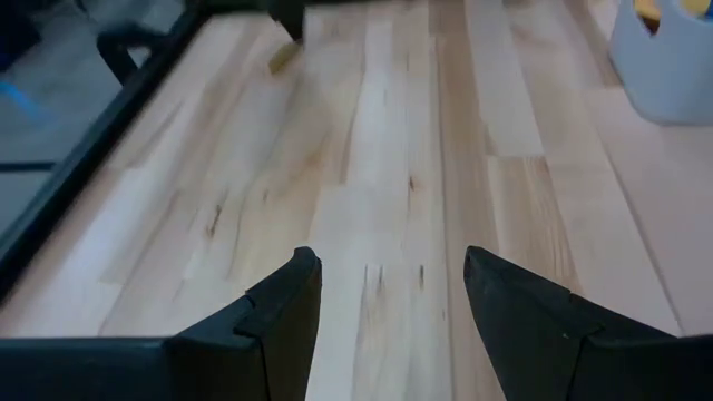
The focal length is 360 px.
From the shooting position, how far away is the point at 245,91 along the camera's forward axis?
39.1 centimetres

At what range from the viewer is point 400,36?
16.40 inches

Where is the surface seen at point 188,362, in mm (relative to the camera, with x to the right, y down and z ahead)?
(-19, 17, 39)

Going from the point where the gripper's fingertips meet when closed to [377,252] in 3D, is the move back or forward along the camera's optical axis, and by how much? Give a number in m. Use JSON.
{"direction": "forward", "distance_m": 0.138}

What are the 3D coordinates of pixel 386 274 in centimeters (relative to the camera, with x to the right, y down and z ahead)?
(1.7, 4.6, 23.6)

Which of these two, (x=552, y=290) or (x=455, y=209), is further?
(x=455, y=209)

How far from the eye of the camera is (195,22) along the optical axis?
1.639ft

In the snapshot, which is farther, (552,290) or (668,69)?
(668,69)

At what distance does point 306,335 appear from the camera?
0.086 m

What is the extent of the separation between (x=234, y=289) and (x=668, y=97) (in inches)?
13.75

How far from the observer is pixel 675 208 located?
23.5 centimetres

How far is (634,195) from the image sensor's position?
0.804 ft

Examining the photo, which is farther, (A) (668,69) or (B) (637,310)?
(A) (668,69)

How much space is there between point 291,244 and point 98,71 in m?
2.736

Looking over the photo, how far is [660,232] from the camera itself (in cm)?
22.6

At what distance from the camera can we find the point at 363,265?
0.796 feet

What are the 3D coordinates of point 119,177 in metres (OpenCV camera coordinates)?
(-0.225, -0.024, 0.334)

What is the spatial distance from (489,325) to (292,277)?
5.0cm

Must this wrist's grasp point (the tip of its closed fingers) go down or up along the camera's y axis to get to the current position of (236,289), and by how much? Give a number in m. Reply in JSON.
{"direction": "down", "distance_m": 0.039}

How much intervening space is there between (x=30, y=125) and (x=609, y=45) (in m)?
2.688

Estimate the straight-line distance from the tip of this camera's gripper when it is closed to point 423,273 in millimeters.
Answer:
130

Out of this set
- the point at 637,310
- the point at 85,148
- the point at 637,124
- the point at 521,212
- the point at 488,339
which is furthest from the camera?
the point at 85,148

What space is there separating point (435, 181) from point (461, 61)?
0.536 ft

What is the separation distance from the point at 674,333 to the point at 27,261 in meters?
0.446

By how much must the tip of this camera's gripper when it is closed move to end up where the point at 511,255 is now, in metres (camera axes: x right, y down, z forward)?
(0.088, 0.014, 0.122)

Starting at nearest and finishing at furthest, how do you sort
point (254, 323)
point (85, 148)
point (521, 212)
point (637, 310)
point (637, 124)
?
1. point (254, 323)
2. point (637, 310)
3. point (521, 212)
4. point (637, 124)
5. point (85, 148)

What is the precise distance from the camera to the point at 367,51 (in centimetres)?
40.5
